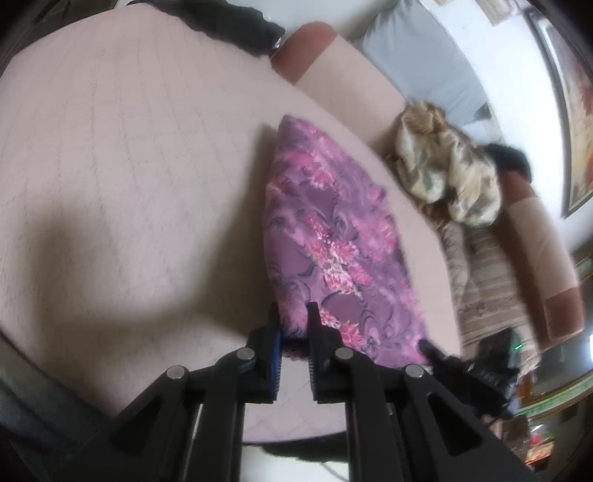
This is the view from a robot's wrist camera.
**Tell me the distance between the camera and the point at <206, 155>. (in inches)**
8.9 inches.

**Distance of the point at <146, 143> from the lens (inches)?**
7.1 inches.

**Where along the depth axis is the point at <285, 81>, counting from the camera (inches)?**
19.6 inches.

